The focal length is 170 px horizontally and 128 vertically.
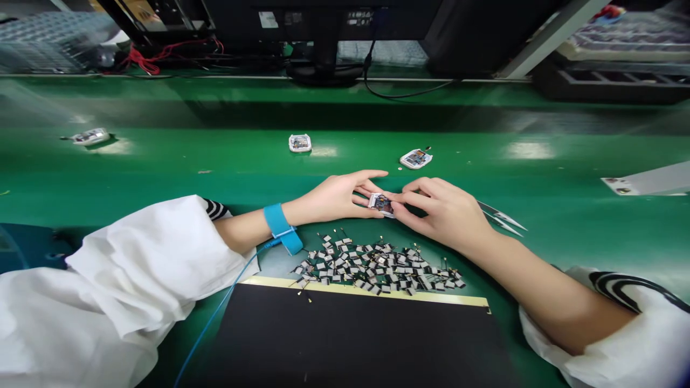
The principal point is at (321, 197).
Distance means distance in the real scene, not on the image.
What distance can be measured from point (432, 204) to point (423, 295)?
12.7cm

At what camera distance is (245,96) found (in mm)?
511

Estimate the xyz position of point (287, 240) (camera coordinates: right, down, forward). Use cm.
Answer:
(-3.7, 6.3, 18.4)

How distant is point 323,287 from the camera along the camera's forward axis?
17.5cm

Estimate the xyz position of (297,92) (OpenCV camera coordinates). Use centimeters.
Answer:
(-6.7, -39.2, 47.3)

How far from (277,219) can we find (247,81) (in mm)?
540

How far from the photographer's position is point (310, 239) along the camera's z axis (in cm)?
20.8

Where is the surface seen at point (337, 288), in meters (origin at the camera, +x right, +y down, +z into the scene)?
(0.017, 0.127, 0.175)

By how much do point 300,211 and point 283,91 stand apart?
20.43 inches

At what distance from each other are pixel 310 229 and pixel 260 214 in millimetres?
71

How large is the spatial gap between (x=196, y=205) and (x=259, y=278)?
0.394 feet

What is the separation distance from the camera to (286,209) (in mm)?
182

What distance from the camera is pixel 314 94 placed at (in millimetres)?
475

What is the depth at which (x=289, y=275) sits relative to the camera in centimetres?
18.2

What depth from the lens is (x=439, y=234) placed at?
0.17m

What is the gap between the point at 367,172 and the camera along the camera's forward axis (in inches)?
7.91

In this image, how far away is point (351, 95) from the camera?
0.47 meters
